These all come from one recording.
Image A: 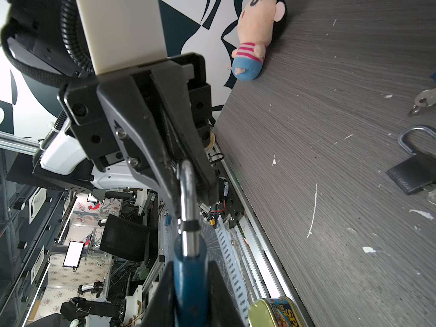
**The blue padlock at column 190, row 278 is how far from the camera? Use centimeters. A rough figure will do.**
The photo places the blue padlock at column 190, row 278 at a depth of 6 centimeters.

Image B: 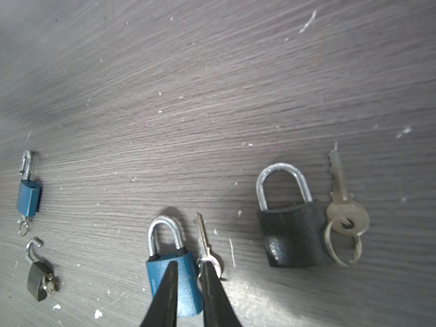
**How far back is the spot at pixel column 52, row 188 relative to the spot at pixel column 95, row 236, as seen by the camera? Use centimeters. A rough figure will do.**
The depth of the spot at pixel column 52, row 188 exceeds that of the spot at pixel column 95, row 236 by 3 centimeters.

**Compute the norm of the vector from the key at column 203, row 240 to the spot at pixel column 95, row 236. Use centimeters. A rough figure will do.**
The straight-line distance between the key at column 203, row 240 and the spot at pixel column 95, row 236 is 12 centimeters.

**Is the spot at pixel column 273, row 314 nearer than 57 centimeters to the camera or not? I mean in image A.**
yes

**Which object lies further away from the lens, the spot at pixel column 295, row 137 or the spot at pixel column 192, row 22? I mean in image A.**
Of the two, the spot at pixel column 295, row 137 and the spot at pixel column 192, row 22, the farther is the spot at pixel column 192, row 22.

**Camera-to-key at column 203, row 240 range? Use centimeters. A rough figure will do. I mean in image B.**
Relative to the camera, the key at column 203, row 240 sits at a depth of 13 centimeters.

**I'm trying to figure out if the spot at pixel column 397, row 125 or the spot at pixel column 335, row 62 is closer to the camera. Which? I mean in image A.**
Of the spot at pixel column 397, row 125 and the spot at pixel column 335, row 62, the camera is closer to the spot at pixel column 397, row 125.

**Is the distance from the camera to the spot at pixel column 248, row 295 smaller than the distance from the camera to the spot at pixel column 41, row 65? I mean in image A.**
no

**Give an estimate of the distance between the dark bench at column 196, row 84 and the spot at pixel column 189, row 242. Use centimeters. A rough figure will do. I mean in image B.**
Between the dark bench at column 196, row 84 and the spot at pixel column 189, row 242, the distance is 11 centimeters.

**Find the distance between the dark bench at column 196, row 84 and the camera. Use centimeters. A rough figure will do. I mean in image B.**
From the lens, the dark bench at column 196, row 84 is about 14 centimeters away.

